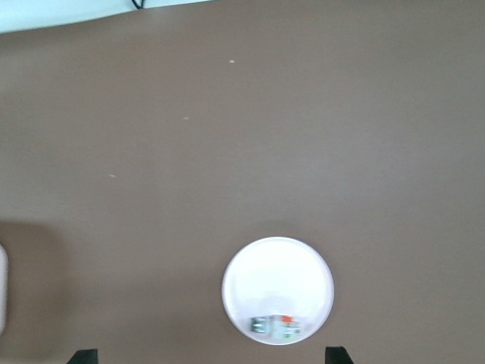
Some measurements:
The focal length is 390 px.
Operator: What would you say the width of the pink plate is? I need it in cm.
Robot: 19.1 centimeters
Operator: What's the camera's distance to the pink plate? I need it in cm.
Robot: 66.8 centimeters
